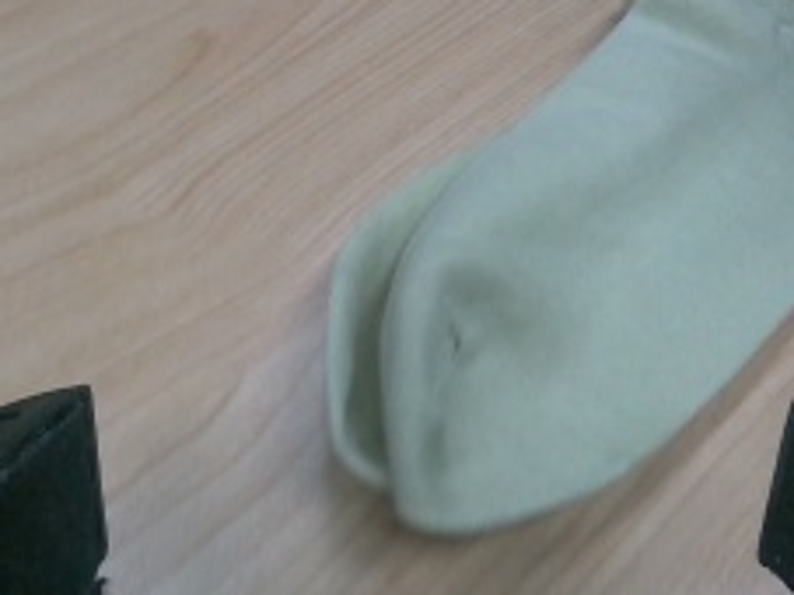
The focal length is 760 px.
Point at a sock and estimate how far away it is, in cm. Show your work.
Position in the image: (578, 271)
Opposite edges: (541, 106), (742, 362)
Span in the image = sqrt((742 - 541)^2 + (362 - 106)^2) = 325 px
Physical span: about 7.4 cm
Distance from the camera = focal length * physical span / span in the image = 760 * 7.4 / 325 = 17.3 cm
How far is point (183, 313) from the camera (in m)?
0.166
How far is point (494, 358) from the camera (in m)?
0.149
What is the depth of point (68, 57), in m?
0.209
